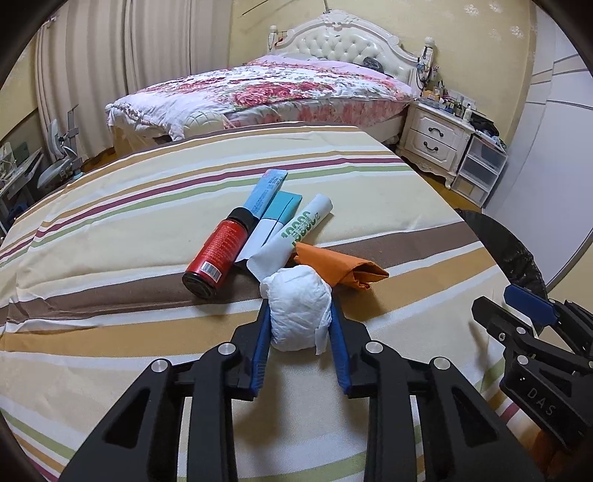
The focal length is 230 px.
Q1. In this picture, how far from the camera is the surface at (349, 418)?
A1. Roughly 92 millimetres

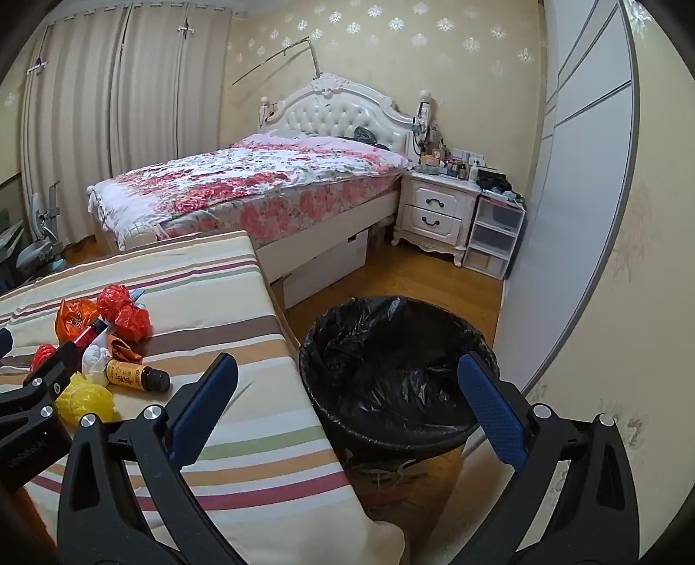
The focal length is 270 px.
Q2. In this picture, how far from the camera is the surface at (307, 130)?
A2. Roughly 2245 millimetres

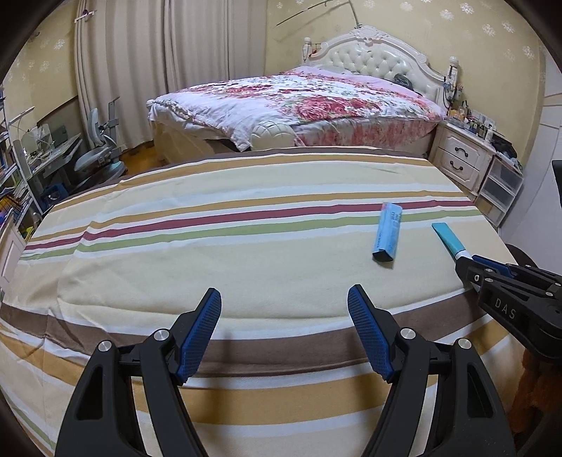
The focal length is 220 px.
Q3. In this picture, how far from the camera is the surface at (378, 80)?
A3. Roughly 1335 millimetres

